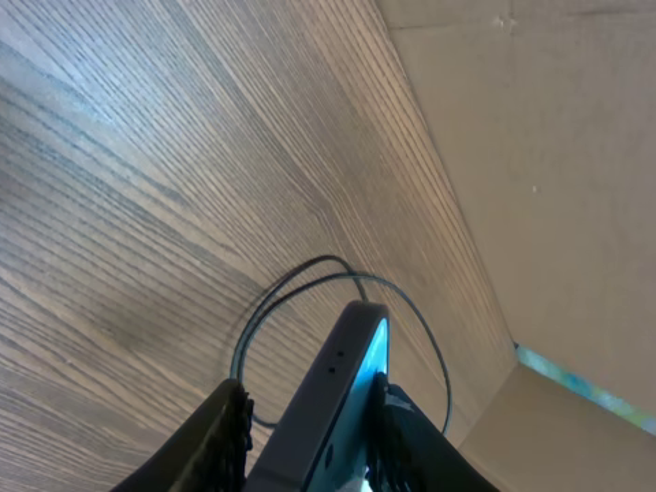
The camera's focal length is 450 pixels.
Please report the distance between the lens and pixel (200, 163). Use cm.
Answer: Around 35.6 cm.
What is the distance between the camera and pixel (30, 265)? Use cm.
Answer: Around 30.1 cm.
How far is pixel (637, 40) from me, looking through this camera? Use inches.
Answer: Around 11.8 in.
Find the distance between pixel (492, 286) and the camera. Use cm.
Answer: Around 74.1 cm.
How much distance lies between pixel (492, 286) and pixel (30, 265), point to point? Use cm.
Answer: Around 65.2 cm.
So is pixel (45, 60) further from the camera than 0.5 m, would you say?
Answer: No.
